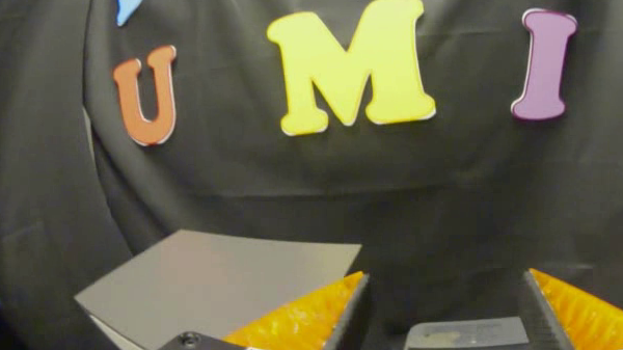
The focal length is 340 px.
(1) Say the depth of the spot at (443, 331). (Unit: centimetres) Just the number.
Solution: 36.5
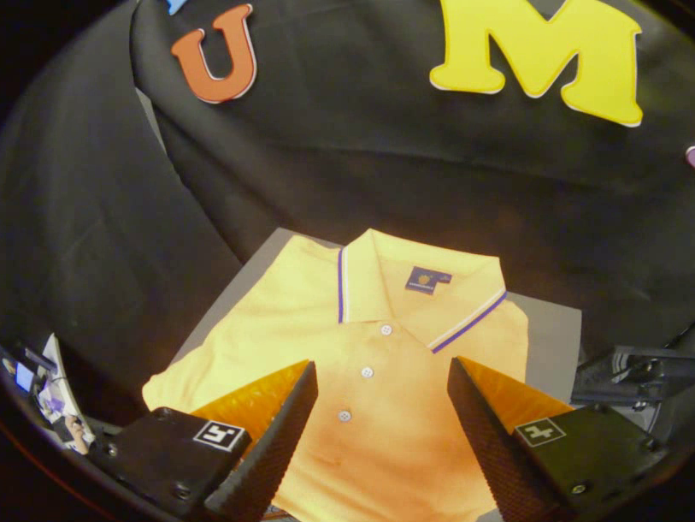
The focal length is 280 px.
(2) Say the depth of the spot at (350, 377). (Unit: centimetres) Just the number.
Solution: 18.3
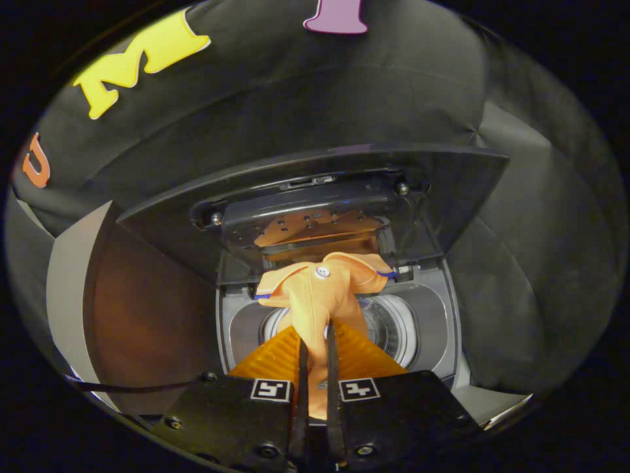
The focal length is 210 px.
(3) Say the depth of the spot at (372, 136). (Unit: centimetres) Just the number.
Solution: 52.4
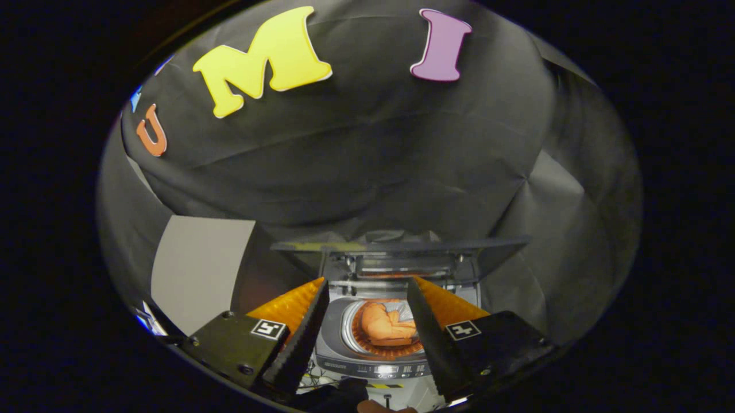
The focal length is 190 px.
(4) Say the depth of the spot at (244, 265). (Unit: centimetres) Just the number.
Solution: 19.5
